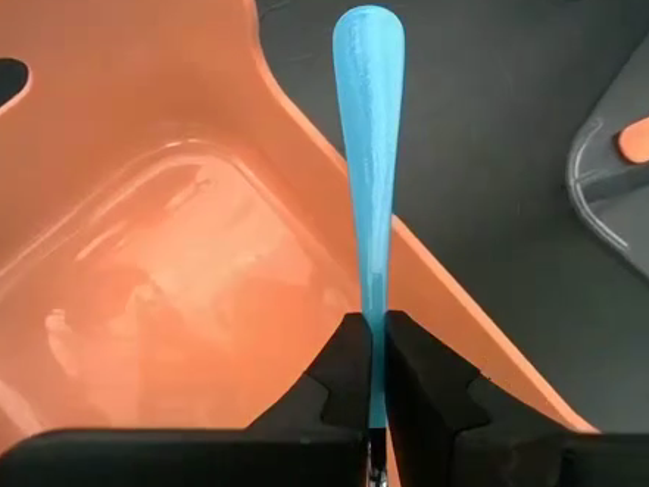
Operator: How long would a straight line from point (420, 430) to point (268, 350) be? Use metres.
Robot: 0.102 metres
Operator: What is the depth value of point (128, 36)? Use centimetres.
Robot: 12.1 centimetres
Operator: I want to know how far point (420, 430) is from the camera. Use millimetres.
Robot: 71 millimetres
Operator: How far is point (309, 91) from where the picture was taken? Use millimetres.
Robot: 183 millimetres
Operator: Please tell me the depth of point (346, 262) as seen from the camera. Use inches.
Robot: 6.6 inches
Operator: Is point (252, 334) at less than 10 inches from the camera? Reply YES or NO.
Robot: YES
